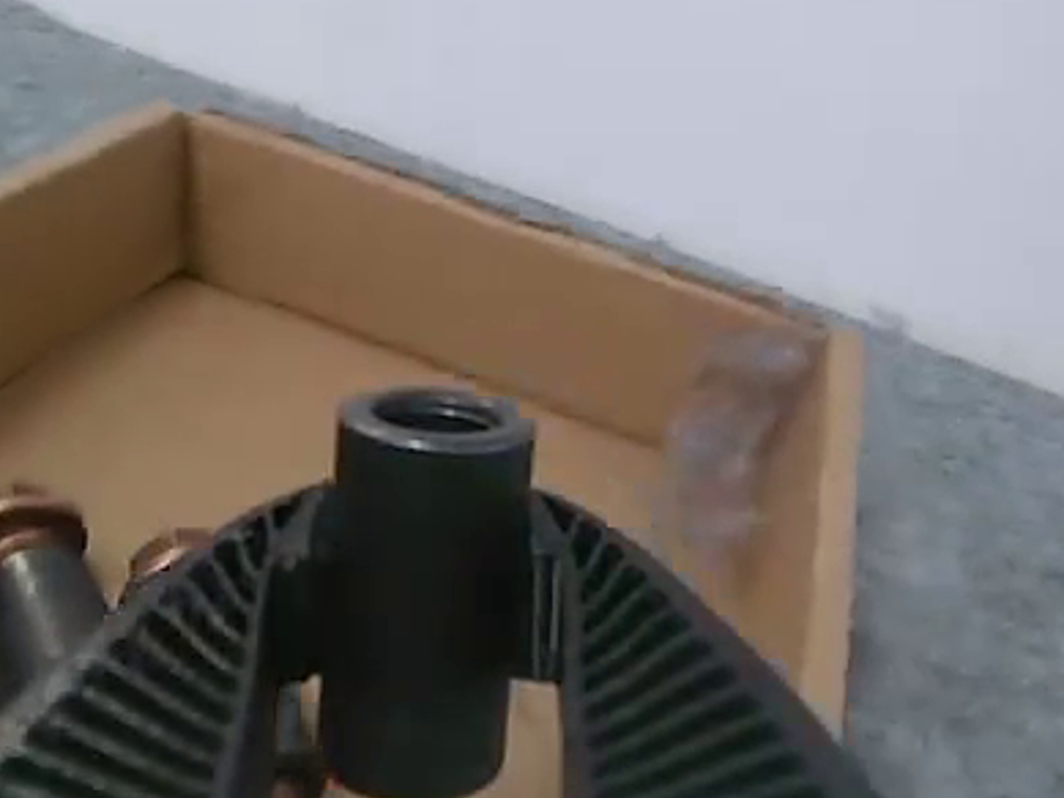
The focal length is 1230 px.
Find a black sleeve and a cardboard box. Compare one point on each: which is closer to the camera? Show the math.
Black sleeve: at (419, 583), depth ≈ 10.8 cm
Cardboard box: at (504, 326), depth ≈ 26.3 cm
Comparison: 10.8 < 26.3
Closer to the camera: black sleeve
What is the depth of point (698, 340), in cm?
25.1
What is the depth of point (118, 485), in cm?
21.8
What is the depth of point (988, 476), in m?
0.298
